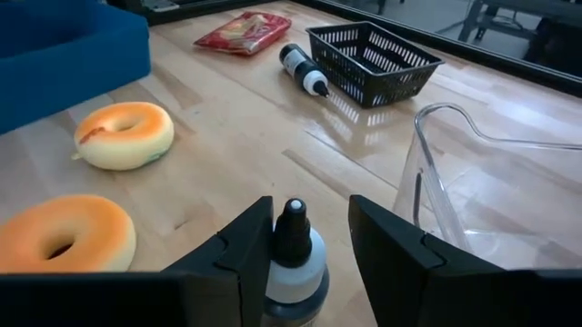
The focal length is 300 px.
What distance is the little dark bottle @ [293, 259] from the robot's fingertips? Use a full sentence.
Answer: From the fingertips, the distance to the little dark bottle @ [293, 259] comes to 19mm.
